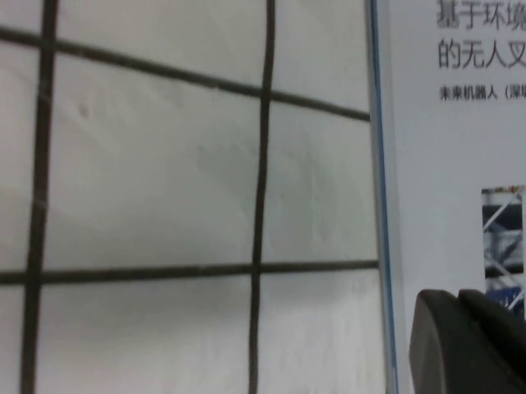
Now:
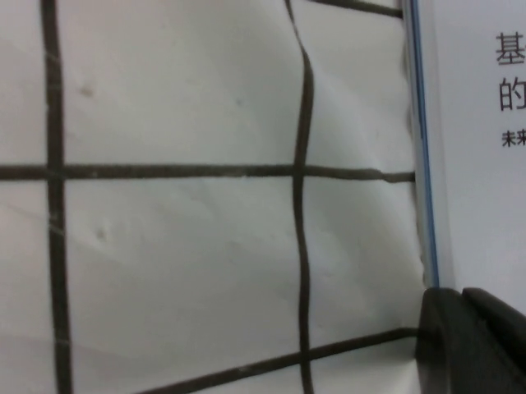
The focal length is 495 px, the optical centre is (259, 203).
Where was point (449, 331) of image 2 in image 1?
on the gripper
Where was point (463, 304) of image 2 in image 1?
on the gripper
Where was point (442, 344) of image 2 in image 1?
on the gripper
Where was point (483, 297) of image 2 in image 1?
on the gripper
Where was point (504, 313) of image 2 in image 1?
on the gripper
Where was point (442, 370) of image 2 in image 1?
on the gripper
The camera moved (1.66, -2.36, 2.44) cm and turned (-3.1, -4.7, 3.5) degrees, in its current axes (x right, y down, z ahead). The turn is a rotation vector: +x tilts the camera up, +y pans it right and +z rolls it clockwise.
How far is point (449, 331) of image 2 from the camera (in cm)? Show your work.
Match in image 1: it moves with the camera, so can't triangulate
Depth ≈ 9.1 cm
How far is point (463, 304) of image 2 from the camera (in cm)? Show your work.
Match in image 1: it moves with the camera, so can't triangulate
Depth ≈ 10.2 cm
